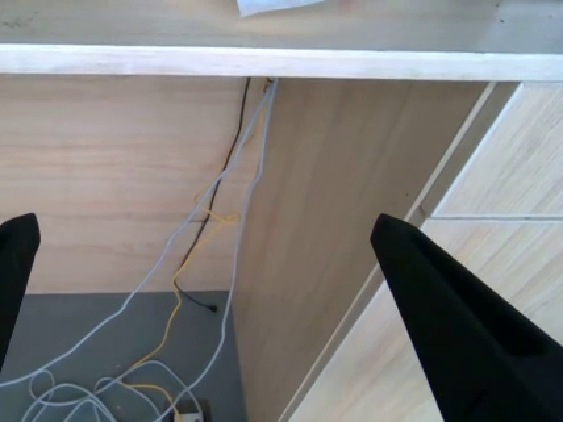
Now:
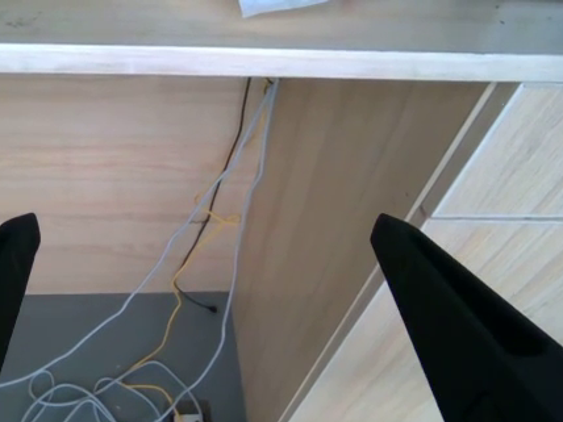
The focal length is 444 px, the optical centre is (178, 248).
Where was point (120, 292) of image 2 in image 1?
[120, 291]
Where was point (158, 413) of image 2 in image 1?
[158, 412]
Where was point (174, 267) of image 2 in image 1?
[173, 266]
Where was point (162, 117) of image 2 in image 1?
[161, 116]
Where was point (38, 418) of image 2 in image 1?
[38, 418]
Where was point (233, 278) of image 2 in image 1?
[233, 277]
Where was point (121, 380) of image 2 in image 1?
[121, 380]
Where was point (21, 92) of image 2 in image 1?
[20, 92]
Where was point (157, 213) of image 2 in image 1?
[156, 213]
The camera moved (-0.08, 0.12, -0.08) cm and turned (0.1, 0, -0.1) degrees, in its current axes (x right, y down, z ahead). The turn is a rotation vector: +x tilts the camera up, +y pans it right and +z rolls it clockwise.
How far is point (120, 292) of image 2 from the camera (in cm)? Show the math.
Match in image 1: (120, 291)
Lens distortion: small
Without the rotation = (120, 291) rotated by (-0.1, 0, 0.1) degrees = (120, 292)
Shift in x = 120 - 120 = 0 px, too small to triangulate
Depth: about 132.9 cm
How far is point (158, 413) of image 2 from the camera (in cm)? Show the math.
Match in image 1: (158, 412)
Lens distortion: small
Without the rotation = (158, 412) rotated by (-0.1, 0, 0.1) degrees = (158, 413)
Shift in x = 158 - 158 = 0 px, too small to triangulate
Depth: about 112.5 cm
